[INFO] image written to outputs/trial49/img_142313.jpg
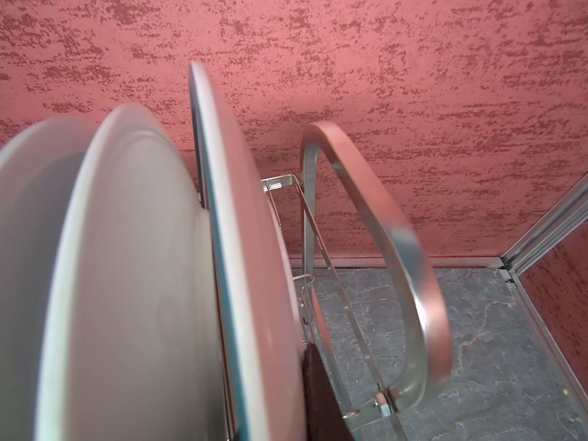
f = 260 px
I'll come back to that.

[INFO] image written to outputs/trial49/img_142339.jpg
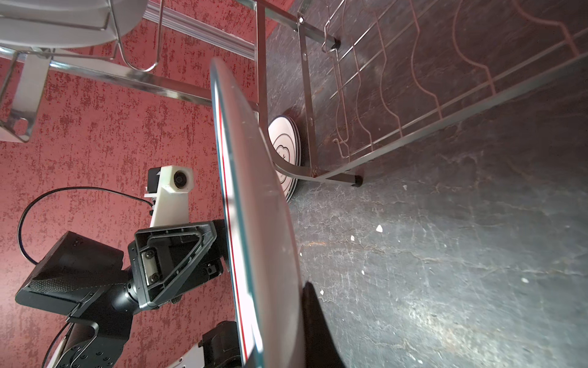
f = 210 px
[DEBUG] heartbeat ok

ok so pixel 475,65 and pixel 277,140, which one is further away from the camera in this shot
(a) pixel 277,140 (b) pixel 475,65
a
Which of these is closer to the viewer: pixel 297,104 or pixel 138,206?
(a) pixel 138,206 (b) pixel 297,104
b
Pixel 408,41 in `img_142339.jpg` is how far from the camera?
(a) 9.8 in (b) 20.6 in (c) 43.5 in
a
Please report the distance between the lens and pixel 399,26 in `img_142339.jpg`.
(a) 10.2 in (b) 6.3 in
a
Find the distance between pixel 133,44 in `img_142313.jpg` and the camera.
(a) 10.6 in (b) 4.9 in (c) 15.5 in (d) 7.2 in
a
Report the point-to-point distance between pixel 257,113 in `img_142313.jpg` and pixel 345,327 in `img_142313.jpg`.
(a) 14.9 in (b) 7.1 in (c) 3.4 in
a
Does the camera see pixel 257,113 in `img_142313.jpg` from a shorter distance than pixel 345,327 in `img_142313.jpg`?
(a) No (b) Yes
b
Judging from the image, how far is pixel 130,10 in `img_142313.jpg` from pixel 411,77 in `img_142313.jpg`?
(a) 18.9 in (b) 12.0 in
b
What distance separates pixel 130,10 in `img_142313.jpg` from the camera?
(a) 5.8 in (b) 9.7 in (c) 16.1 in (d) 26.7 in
b
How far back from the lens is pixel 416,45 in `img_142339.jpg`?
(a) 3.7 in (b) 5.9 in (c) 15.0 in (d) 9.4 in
d
